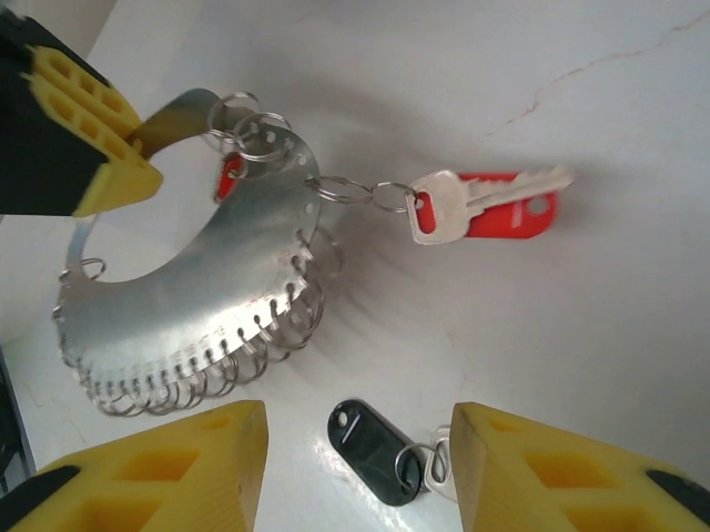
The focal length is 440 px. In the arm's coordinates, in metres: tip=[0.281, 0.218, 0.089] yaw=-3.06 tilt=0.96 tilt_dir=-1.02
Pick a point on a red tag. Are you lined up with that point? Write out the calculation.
Red tag: pixel (505, 212)
Spot straight below the gripper: (476, 424)
Error right in the image ~ 0.026 m
Error up in the image ~ 0.063 m
Image right, in the arm's axes = (cos(yaw), sin(yaw)) = (cos(-3.06), sin(-3.06)) = (-0.997, -0.082)
Image up, in the arm's axes = (-sin(yaw), cos(yaw)) = (0.082, -0.997)
Move = error right * image right + error up * image up = 0.026 * (-0.997, -0.082) + 0.063 * (0.082, -0.997) = (-0.021, -0.065) m
Goal = tip + move = (0.281, 0.218) + (-0.021, -0.065) = (0.260, 0.153) m
Length of the move = sqrt((-0.021)**2 + (-0.065)**2) = 0.068 m
Lined up (within 0.02 m)? 0.068 >= 0.02, so no
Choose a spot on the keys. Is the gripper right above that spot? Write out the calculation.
Keys: pixel (383, 449)
Spot straight below the gripper: (476, 424)
Error right in the image ~ -0.036 m
Error up in the image ~ -0.009 m
Image right, in the arm's axes = (cos(yaw), sin(yaw)) = (cos(-3.06), sin(-3.06)) = (-0.997, -0.082)
Image up, in the arm's axes = (-sin(yaw), cos(yaw)) = (0.082, -0.997)
Move = error right * image right + error up * image up = -0.036 * (-0.997, -0.082) + (-0.009) * (0.082, -0.997) = (0.035, 0.012) m
Goal = tip + move = (0.281, 0.218) + (0.035, 0.012) = (0.316, 0.230) m
Length of the move = sqrt(0.035**2 + 0.012**2) = 0.037 m
Lined up (within 0.02 m)? 0.037 >= 0.02, so no
